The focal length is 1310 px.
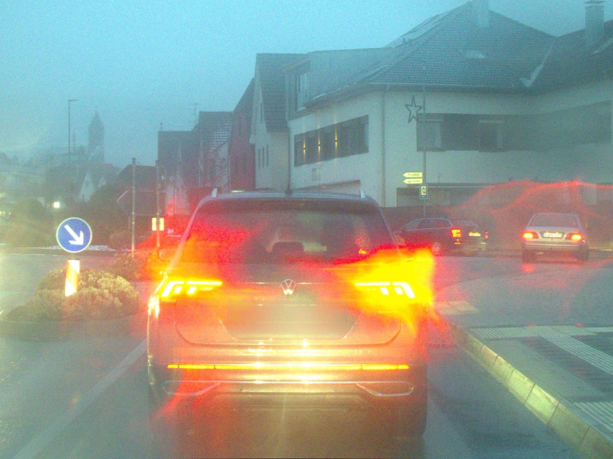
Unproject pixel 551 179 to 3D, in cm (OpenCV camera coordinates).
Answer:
(1133, -228, 6074)

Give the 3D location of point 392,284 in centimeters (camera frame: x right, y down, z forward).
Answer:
(51, 32, 779)

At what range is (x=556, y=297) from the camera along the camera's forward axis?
20455mm

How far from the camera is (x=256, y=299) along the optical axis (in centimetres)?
772

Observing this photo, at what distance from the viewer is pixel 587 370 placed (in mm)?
11009

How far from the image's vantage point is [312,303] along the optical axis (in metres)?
7.75

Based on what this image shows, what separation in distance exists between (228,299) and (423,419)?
134 centimetres

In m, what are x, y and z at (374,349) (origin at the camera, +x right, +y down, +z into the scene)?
(0.40, 0.70, 7.74)

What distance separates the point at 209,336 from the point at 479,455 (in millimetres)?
1848

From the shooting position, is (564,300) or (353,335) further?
(564,300)

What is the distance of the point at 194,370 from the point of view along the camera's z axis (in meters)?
7.73

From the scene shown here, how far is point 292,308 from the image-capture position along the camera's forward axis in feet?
25.5

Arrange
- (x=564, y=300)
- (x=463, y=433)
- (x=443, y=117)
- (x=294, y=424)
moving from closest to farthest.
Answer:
(x=294, y=424)
(x=463, y=433)
(x=564, y=300)
(x=443, y=117)

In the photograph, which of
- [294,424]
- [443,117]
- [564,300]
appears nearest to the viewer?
[294,424]

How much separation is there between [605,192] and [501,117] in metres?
7.14

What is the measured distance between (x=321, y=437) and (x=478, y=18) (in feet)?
201

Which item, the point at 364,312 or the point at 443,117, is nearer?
the point at 364,312

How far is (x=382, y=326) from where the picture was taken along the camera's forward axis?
25.4 feet

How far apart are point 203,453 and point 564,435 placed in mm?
2685

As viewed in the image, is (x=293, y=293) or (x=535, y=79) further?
(x=535, y=79)

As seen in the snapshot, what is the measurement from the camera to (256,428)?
7605 mm

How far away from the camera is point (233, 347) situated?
304 inches

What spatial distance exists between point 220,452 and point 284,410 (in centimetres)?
45
